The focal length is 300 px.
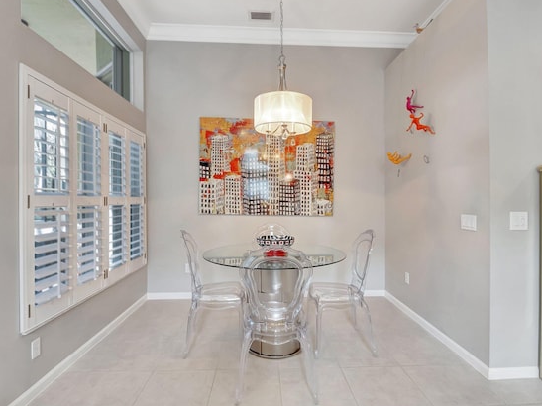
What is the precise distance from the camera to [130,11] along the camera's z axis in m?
3.02

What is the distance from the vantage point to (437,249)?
2619mm

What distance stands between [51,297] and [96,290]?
537 mm

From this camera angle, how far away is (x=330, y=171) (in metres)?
3.62

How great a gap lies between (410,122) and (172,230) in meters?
2.90

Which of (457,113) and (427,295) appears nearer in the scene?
(457,113)

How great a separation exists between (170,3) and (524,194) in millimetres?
3552

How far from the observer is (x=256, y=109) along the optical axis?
7.87 feet

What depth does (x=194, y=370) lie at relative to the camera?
210 centimetres

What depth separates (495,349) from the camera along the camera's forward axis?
2029mm

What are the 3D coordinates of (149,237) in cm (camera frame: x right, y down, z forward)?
(-146, 41, 352)

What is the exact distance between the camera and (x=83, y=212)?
7.38ft

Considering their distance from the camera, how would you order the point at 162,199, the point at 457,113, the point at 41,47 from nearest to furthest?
the point at 41,47, the point at 457,113, the point at 162,199

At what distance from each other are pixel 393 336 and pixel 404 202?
1355mm

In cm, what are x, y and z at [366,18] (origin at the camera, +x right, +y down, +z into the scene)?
(105, -206, 328)

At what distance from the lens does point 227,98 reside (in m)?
3.55

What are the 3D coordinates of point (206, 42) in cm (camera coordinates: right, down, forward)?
(-77, -192, 350)

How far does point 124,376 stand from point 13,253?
1087 mm

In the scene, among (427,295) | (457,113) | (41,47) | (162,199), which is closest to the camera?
(41,47)

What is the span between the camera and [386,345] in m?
2.49

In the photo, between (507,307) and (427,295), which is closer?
(507,307)

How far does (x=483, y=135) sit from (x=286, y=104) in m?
1.39

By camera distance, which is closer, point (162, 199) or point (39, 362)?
point (39, 362)
